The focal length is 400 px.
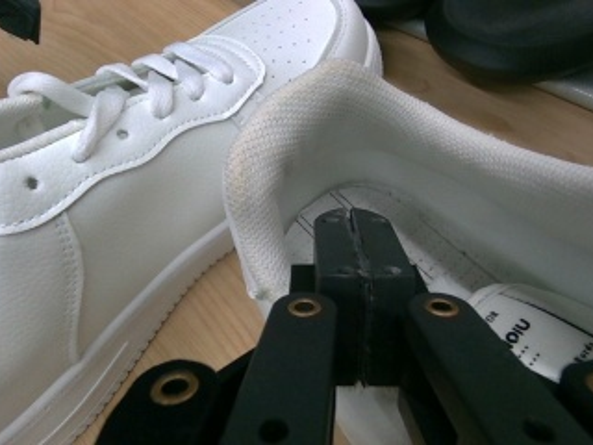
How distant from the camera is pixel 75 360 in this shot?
155 millimetres

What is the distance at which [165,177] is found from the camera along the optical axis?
148 mm

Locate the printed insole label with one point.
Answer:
(536, 338)

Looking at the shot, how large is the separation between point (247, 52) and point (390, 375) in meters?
0.143

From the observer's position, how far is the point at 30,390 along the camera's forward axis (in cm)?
14.8

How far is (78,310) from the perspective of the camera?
144mm

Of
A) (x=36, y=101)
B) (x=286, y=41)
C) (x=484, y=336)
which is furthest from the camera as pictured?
(x=286, y=41)

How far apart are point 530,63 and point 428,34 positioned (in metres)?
0.052

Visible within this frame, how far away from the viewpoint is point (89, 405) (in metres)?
0.175

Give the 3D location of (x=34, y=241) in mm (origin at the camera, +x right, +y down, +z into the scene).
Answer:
(-78, 6, 123)

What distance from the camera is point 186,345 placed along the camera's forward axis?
0.189 m

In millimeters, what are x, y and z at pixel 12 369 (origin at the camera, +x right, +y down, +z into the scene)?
(-93, 49, 136)

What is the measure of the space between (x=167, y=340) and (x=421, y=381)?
0.151m

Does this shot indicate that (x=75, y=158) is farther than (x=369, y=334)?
Yes

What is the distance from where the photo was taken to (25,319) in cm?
13.2

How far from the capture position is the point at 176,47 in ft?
0.573

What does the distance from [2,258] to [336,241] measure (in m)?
0.099

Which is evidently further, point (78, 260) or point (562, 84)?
point (562, 84)
